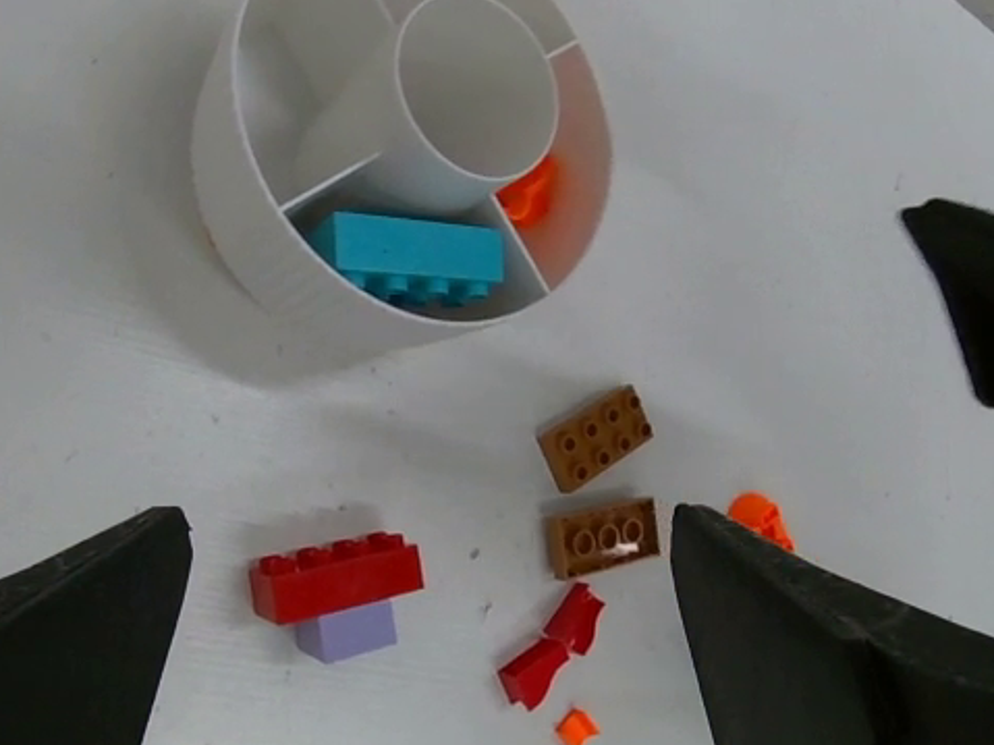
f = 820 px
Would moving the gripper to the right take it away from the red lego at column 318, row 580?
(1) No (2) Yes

2

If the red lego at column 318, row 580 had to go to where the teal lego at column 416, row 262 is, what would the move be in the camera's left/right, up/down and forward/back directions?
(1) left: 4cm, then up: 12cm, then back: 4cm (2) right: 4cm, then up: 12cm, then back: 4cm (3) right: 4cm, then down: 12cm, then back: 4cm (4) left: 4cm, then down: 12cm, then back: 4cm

2

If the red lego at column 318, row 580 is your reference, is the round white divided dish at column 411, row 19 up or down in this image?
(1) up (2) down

1

